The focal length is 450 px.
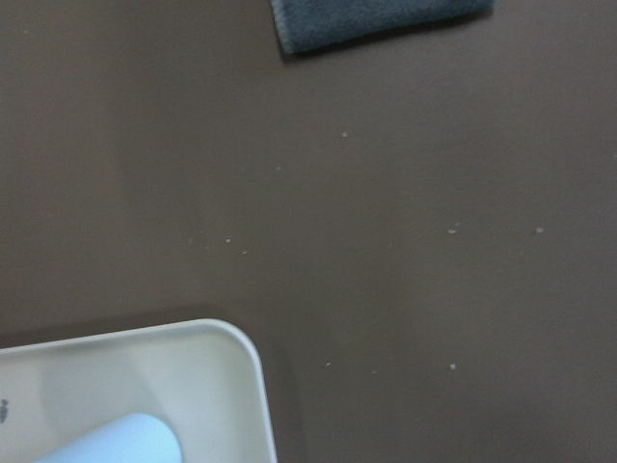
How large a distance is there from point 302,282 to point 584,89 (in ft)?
0.63

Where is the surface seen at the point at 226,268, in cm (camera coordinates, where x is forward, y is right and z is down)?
(28.2, -5.3, 2.4)

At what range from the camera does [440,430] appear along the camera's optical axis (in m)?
0.26

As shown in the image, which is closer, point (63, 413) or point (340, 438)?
point (340, 438)

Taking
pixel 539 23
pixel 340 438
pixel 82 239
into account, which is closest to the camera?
pixel 539 23

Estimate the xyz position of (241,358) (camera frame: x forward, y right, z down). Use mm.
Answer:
(278, -43, 80)

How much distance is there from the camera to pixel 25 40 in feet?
0.99

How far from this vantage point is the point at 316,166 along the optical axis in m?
0.27

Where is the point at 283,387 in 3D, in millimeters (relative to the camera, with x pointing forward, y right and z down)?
(277, -16, 98)

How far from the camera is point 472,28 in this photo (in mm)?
252

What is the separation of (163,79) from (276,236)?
0.12m

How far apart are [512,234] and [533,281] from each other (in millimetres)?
28

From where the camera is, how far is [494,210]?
25.3cm

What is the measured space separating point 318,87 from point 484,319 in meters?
0.17

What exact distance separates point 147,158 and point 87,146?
0.04 metres

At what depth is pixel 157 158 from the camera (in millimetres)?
288

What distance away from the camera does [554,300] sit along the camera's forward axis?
0.815ft

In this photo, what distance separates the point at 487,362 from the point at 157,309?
20.5 cm

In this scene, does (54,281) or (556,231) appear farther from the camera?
(54,281)

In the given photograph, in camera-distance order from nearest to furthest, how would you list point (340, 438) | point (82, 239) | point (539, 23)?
point (539, 23) → point (340, 438) → point (82, 239)

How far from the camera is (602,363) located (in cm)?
24.5

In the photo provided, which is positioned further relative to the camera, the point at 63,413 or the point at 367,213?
the point at 63,413

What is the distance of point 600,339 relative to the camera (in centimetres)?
24.5
